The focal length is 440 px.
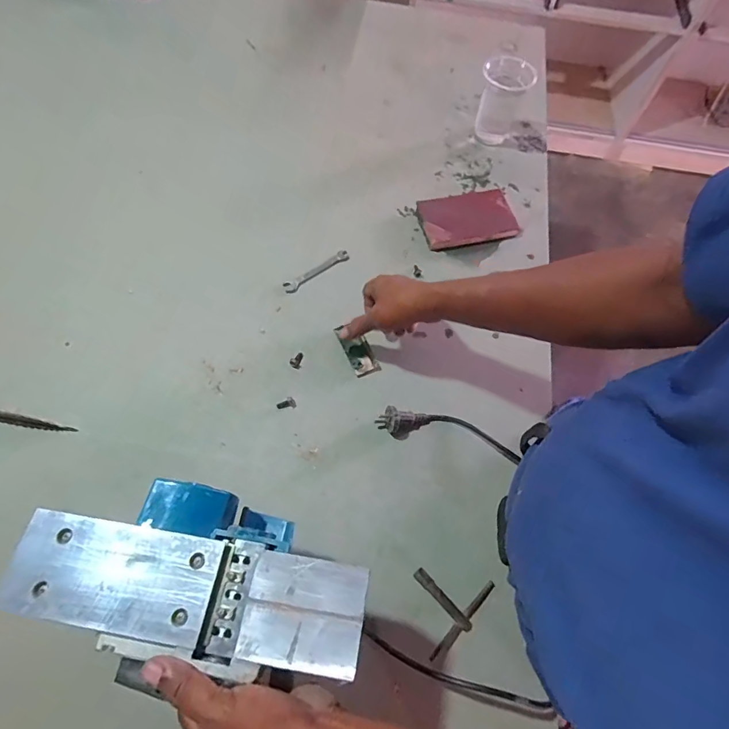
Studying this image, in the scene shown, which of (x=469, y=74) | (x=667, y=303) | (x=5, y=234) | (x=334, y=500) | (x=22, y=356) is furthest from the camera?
(x=469, y=74)

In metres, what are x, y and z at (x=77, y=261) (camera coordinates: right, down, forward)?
(-0.454, -0.163, 0.701)

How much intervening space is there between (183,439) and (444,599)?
1.204 ft

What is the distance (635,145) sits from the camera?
6.803 ft

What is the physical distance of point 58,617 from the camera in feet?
1.113

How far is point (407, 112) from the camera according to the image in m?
0.864

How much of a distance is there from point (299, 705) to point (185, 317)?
0.505 meters

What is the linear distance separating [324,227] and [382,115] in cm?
29.0

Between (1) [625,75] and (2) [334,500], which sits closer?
(2) [334,500]

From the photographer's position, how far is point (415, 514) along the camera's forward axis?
1.795 feet

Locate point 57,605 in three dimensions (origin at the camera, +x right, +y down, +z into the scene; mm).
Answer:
(-238, 187, 343)

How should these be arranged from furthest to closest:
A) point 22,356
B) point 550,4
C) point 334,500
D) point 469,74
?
point 550,4 > point 469,74 > point 22,356 > point 334,500

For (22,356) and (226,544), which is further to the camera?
(22,356)

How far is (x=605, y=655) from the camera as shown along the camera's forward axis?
249 mm

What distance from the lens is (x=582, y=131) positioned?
2.035 metres

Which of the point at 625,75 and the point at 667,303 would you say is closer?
the point at 667,303

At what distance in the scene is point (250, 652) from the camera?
12.77 inches

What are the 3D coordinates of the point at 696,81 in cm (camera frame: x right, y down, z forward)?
(156.5, -133.2, 208.6)

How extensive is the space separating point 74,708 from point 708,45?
2.681 meters

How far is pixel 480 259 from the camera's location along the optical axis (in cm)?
71.3

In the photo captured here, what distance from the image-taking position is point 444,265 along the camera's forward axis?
2.299ft

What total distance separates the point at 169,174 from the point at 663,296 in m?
0.743

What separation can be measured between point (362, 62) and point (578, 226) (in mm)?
1405
